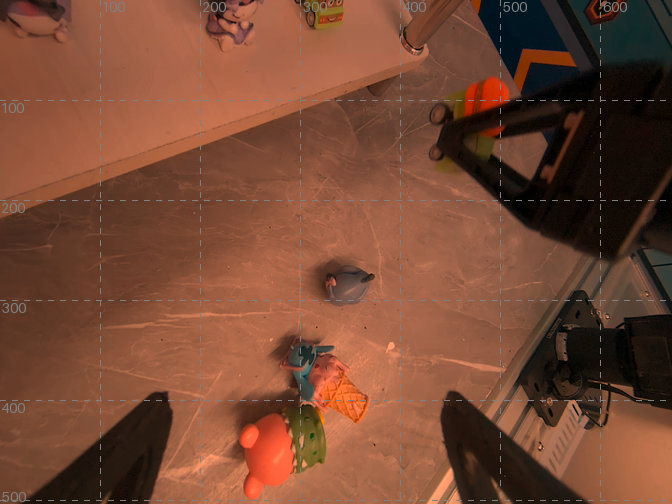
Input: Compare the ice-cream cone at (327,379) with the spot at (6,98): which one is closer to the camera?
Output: Between the ice-cream cone at (327,379) and the spot at (6,98), the one that comes first in depth is the spot at (6,98).
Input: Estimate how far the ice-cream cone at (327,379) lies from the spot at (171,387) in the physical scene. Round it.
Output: Taking depth into account, the spot at (171,387) and the ice-cream cone at (327,379) are 12 cm apart.
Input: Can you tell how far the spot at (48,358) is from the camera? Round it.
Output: From the viewpoint of this photo, the spot at (48,358) is 17 cm away.
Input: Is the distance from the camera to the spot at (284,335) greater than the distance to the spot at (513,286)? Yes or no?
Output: No
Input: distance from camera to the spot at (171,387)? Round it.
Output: By my estimate, the spot at (171,387) is 20 cm from the camera.
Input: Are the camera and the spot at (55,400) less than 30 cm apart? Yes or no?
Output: Yes
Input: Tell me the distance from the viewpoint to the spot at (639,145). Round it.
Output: The scene depth at the spot at (639,145) is 12 cm.
